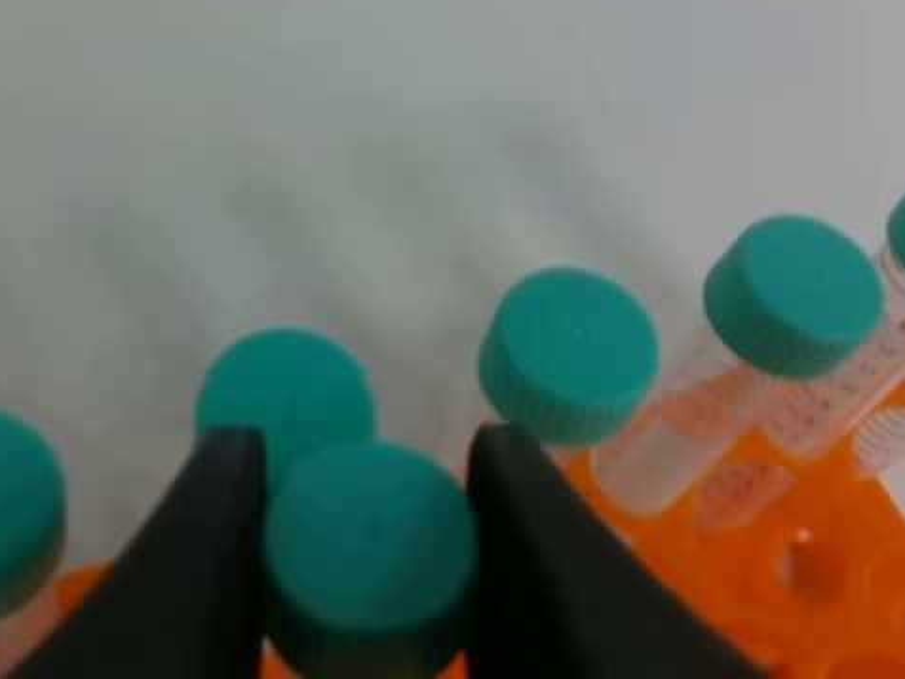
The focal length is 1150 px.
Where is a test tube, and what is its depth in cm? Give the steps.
Position in the image: (365, 523)
Edges: (265, 559), (476, 559)
Size in the image = 476 - 265 = 211 px
Real size ≈ 1.9 cm
Distance from the camera = focal length * real size / size in the image = 1150 * 1.9 / 211 = 10.4 cm
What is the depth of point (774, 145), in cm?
32.4
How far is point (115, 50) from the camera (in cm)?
30.4
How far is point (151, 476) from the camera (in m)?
0.232
